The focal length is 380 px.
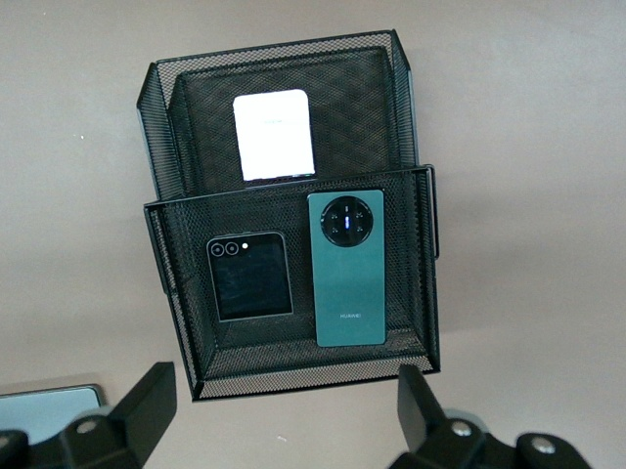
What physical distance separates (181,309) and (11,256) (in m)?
0.30

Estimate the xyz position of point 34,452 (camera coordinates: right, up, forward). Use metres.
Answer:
(-0.076, -0.059, 0.102)

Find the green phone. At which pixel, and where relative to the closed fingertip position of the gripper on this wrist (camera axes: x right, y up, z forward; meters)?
(345, 269), offset (0.039, 0.029, 0.192)

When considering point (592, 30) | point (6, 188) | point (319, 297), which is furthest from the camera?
point (6, 188)

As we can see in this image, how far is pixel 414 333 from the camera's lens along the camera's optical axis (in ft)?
1.44

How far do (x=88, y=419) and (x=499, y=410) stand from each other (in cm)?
58.8

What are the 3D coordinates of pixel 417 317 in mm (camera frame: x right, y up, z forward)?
(112, -90, 418)

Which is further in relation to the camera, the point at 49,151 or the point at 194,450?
the point at 194,450

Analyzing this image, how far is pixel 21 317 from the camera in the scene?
0.51 m

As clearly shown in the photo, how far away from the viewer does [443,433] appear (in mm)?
103

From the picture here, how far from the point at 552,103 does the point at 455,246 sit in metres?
0.21

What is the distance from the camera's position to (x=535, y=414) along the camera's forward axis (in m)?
0.55

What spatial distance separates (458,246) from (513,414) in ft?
0.91

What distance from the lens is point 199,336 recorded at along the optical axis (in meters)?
0.40

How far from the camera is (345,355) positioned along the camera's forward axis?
1.327ft

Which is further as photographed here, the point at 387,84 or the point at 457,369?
the point at 457,369

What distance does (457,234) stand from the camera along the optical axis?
1.611ft

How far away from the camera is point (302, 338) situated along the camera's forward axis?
0.46m
